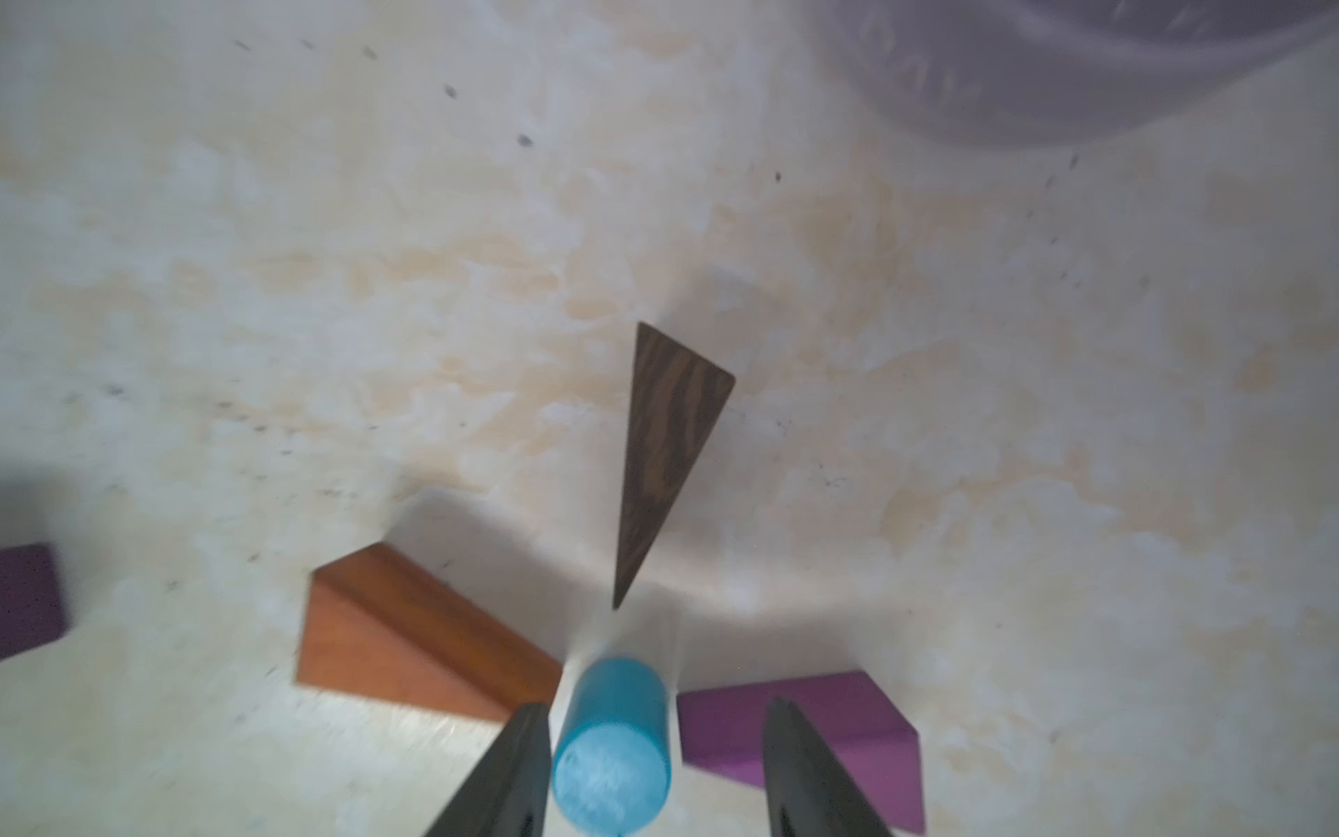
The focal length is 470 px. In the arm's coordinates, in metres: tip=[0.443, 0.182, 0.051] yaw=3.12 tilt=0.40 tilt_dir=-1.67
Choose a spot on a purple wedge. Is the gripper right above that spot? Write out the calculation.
Purple wedge: pixel (832, 724)
Spot straight below the gripper: (659, 620)
Gap right in the picture ≈ 0.045 m
Gap up in the picture ≈ -0.020 m
Picture right, in the arm's axes = (cos(yaw), sin(yaw)) = (cos(3.12), sin(3.12)) = (-1.000, 0.022)
Picture up, in the arm's axes = (-sin(yaw), cos(yaw)) = (-0.022, -1.000)
Move = gap right · picture right + gap up · picture up = 0.045 · (-1.000, 0.022) + (-0.020) · (-0.022, -1.000) = (-0.045, 0.021) m
New position = tip + move = (0.443, 0.182) + (-0.045, 0.021) = (0.398, 0.203) m
Distance to move = √((-0.045)² + 0.021²) = 0.050 m
Lined up (within 0.02 m)? 0.050 ≥ 0.02, so no
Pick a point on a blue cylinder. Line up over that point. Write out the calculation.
Blue cylinder: pixel (612, 745)
Spot straight below the gripper: (659, 620)
Gap right in the picture ≈ -0.012 m
Gap up in the picture ≈ -0.015 m
Picture right, in the arm's axes = (cos(yaw), sin(yaw)) = (cos(3.12), sin(3.12)) = (-1.000, 0.022)
Picture up, in the arm's axes = (-sin(yaw), cos(yaw)) = (-0.022, -1.000)
Move = gap right · picture right + gap up · picture up = -0.012 · (-1.000, 0.022) + (-0.015) · (-0.022, -1.000) = (0.012, 0.015) m
New position = tip + move = (0.443, 0.182) + (0.012, 0.015) = (0.455, 0.197) m
Distance to move = √(0.012² + 0.015²) = 0.019 m
Lined up before the move (within 0.02 m)? 0.019 < 0.02, so yes
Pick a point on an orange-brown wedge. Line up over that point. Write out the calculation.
Orange-brown wedge: pixel (413, 645)
Spot straight below the gripper: (659, 620)
Gap right in the picture ≈ -0.059 m
Gap up in the picture ≈ 0.005 m (measured in the arm's xy plane; from this camera angle, the point appears below the landing spot)
Picture right, in the arm's axes = (cos(yaw), sin(yaw)) = (cos(3.12), sin(3.12)) = (-1.000, 0.022)
Picture up, in the arm's axes = (-sin(yaw), cos(yaw)) = (-0.022, -1.000)
Move = gap right · picture right + gap up · picture up = -0.059 · (-1.000, 0.022) + 0.005 · (-0.022, -1.000) = (0.059, -0.006) m
New position = tip + move = (0.443, 0.182) + (0.059, -0.006) = (0.502, 0.176) m
Distance to move = √(0.059² + (-0.006)²) = 0.059 m
Lined up before the move (within 0.02 m)? 0.059 ≥ 0.02, so no
